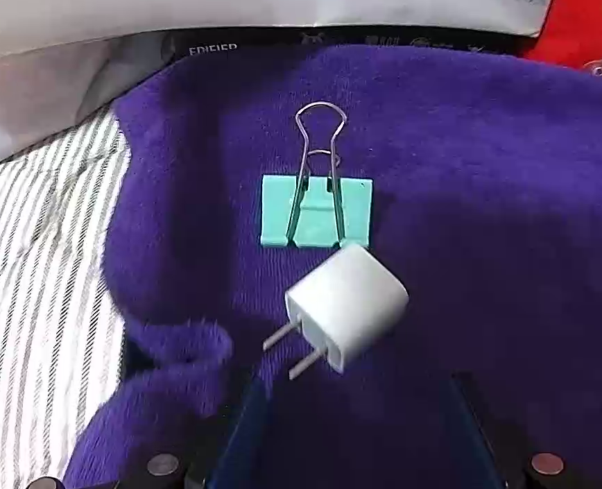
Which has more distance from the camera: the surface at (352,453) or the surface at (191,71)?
The surface at (191,71).
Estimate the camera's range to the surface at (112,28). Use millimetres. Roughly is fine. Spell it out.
One hundred eighteen millimetres.
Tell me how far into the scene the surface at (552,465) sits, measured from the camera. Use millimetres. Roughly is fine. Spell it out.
Sixty-five millimetres.
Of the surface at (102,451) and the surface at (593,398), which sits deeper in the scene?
The surface at (593,398).
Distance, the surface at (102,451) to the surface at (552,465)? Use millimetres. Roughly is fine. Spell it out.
One hundred seven millimetres.
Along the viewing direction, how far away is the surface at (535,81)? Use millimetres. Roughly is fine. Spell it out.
One hundred ninety millimetres.
